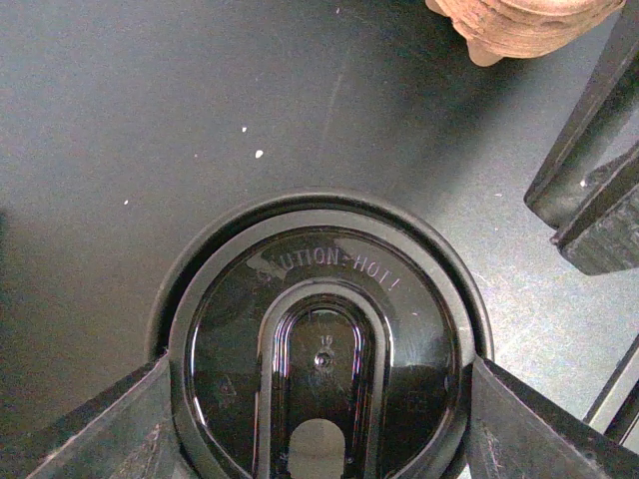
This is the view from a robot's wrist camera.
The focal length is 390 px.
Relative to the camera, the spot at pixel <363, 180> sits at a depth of 22.1 centimetres.
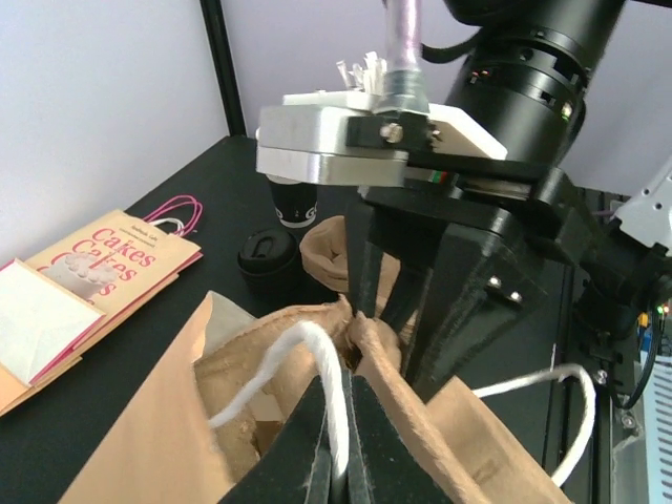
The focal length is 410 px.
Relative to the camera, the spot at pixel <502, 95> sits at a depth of 16.5 centimetres.
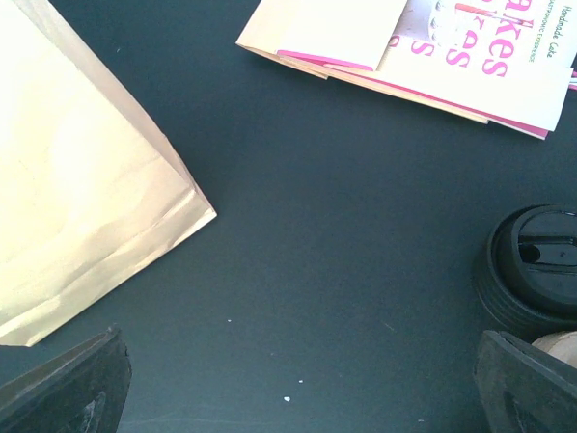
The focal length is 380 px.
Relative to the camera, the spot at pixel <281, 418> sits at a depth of 29.6 centimetres.
